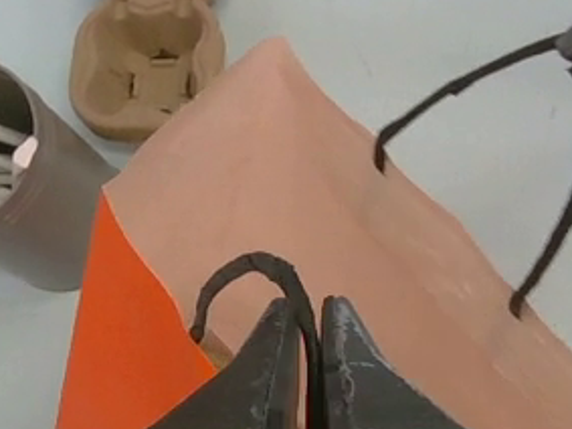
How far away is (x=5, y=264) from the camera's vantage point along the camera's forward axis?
51.3 centimetres

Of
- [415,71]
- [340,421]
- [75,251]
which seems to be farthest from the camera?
[415,71]

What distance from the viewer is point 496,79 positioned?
570 millimetres

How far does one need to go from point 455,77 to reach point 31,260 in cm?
32.0

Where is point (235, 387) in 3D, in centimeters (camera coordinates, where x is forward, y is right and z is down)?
(9.9, -0.6, 2.2)

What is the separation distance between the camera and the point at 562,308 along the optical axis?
0.513m

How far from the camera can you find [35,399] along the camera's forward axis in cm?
55.5

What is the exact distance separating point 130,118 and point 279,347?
44.7 cm

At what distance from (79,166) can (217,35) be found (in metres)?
0.136

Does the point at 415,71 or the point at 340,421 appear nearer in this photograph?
the point at 340,421

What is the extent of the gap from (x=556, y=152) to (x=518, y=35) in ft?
0.317

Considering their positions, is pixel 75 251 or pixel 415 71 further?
pixel 415 71

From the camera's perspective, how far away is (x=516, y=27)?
58.0 centimetres

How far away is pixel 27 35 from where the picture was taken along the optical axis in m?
0.652

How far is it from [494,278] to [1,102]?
339mm

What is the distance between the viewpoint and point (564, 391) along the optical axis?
1.628 feet

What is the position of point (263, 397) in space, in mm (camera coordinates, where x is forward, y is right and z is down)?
(96, -3, 22)

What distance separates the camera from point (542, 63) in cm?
56.8

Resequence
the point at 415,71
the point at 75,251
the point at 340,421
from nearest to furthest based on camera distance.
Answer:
the point at 340,421
the point at 75,251
the point at 415,71

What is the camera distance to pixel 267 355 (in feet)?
0.364

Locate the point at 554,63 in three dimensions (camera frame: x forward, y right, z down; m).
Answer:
(0.566, 0.196, -0.109)

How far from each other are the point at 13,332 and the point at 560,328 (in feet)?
1.253
